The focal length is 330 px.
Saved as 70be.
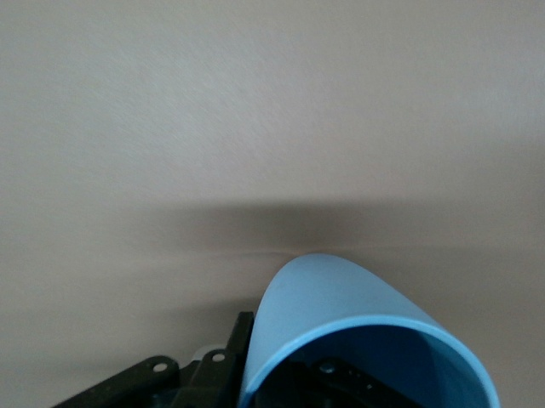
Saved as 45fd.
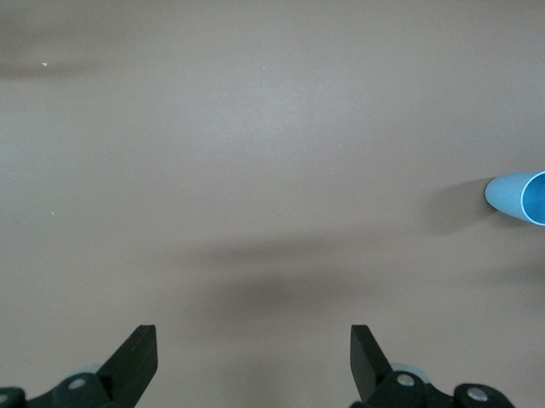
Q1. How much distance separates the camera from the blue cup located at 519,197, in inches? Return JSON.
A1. {"value_in": 18.4}

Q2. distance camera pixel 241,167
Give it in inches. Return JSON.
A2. {"value_in": 22.1}

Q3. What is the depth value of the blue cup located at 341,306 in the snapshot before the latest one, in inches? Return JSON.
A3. {"value_in": 4.1}

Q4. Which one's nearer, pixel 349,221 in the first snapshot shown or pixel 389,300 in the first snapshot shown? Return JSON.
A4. {"value": "pixel 389,300 in the first snapshot shown"}

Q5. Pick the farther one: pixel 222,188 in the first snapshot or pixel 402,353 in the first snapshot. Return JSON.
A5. {"value": "pixel 222,188 in the first snapshot"}

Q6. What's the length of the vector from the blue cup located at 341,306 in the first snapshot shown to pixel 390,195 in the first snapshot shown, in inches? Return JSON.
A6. {"value_in": 5.3}

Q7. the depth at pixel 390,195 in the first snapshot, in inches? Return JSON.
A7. {"value_in": 8.7}

